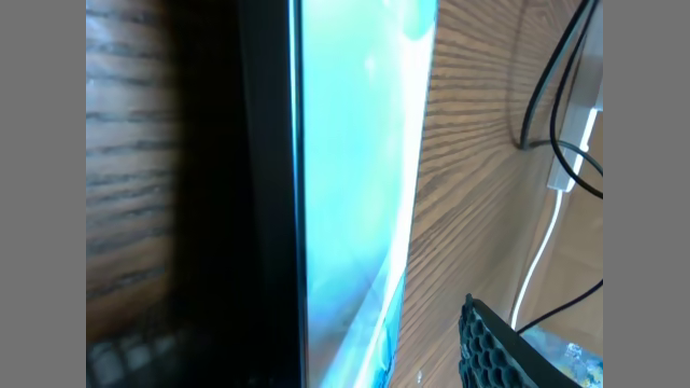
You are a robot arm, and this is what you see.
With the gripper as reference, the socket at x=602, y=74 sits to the right.
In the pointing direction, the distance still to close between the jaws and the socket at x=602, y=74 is 305mm.
